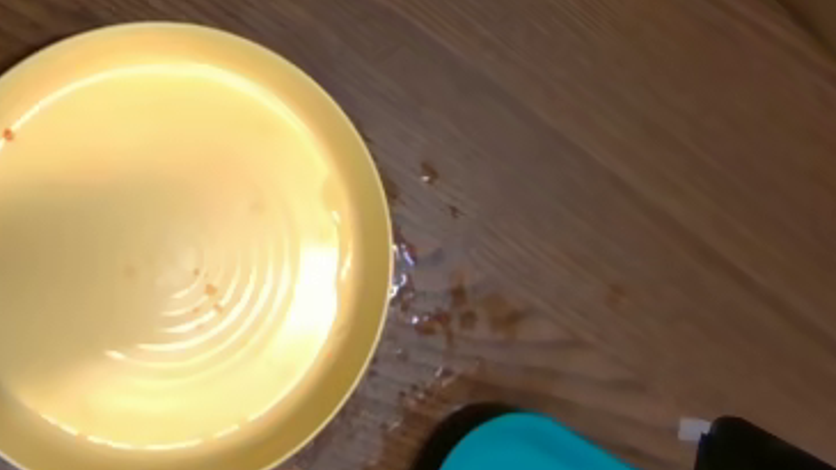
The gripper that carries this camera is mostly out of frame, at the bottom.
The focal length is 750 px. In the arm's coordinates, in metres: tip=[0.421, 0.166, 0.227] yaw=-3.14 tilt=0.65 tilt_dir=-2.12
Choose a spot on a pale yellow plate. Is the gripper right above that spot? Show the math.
Pale yellow plate: pixel (150, 251)
Spot straight below the gripper: (129, 311)
Error right in the image ~ 0.008 m
Error up in the image ~ 0.025 m
Image right, in the arm's axes = (cos(yaw), sin(yaw)) = (cos(-3.14), sin(-3.14)) = (-1.000, -0.002)
Image up, in the arm's axes = (-sin(yaw), cos(yaw)) = (0.002, -1.000)
Move = error right * image right + error up * image up = 0.008 * (-1.000, -0.002) + 0.025 * (0.002, -1.000) = (-0.008, -0.025) m
Target = tip + move = (0.421, 0.166) + (-0.008, -0.025) = (0.413, 0.141) m
Length of the move = sqrt((-0.008)**2 + (-0.025)**2) = 0.026 m
Lined up (within 0.02 m)? 0.026 >= 0.02, so no
